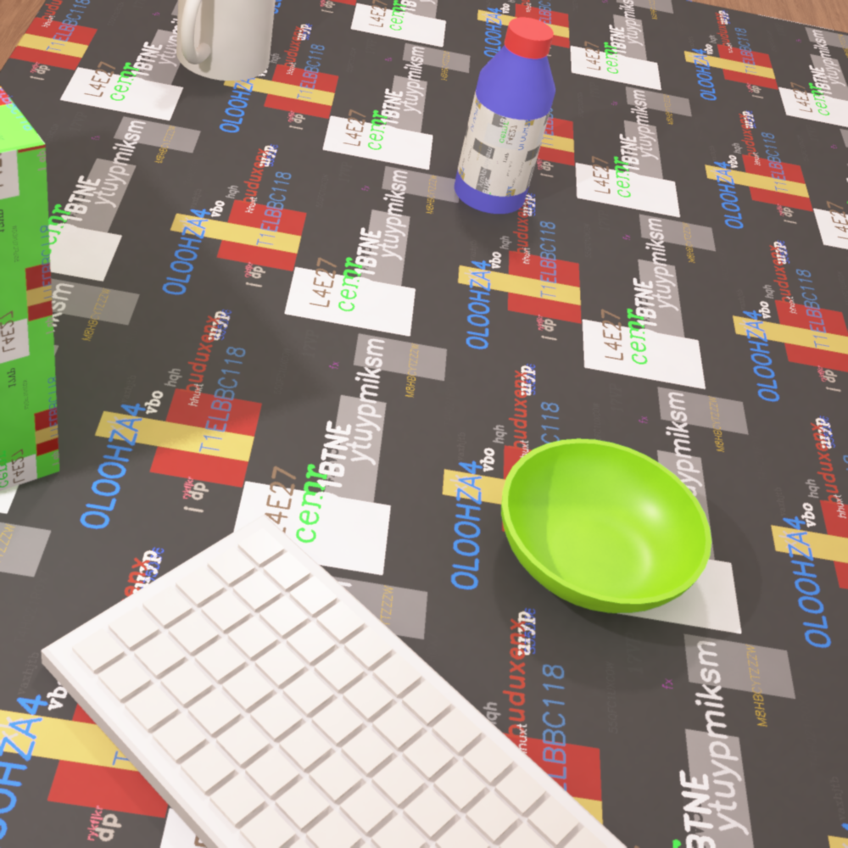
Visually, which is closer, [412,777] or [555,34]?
[412,777]

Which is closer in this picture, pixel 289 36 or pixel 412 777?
pixel 412 777

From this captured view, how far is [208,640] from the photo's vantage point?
559 millimetres

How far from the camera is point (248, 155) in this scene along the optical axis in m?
0.868

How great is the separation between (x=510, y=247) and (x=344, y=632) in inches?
14.22

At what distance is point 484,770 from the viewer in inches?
21.13

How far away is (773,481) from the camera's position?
28.57 inches

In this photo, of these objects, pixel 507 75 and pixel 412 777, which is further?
pixel 507 75

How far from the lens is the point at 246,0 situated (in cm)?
89.3

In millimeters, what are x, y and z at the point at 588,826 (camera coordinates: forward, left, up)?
(530, -71, -173)

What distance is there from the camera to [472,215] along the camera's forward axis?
86.4cm

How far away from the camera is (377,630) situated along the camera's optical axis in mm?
583

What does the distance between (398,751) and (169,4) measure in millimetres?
697

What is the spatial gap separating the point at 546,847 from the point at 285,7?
0.757 meters

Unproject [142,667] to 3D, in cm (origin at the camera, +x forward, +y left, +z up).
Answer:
(54.6, 12.5, -10.8)

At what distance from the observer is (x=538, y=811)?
1.729 ft

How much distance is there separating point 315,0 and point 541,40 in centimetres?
32.9

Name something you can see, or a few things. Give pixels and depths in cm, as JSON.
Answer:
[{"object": "bottle", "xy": [507, 120], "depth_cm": 81.9}]
